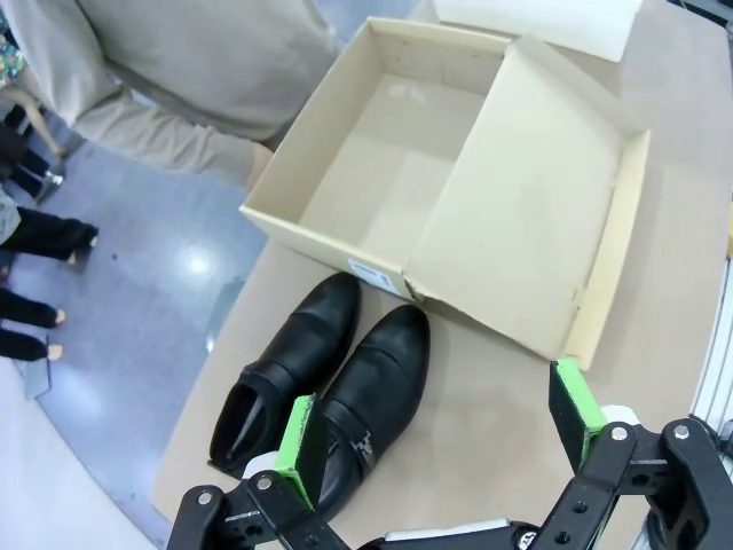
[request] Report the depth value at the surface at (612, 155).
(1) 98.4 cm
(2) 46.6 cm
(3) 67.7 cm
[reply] 2
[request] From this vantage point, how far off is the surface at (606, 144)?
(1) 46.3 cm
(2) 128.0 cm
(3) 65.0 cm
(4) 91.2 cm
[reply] 1
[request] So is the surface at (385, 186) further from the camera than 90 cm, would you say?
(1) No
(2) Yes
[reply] 1
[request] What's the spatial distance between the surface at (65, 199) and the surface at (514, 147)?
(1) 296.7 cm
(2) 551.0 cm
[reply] 1
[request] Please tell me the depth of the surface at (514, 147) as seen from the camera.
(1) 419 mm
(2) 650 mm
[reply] 1
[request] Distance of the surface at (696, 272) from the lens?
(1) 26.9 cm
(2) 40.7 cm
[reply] 2
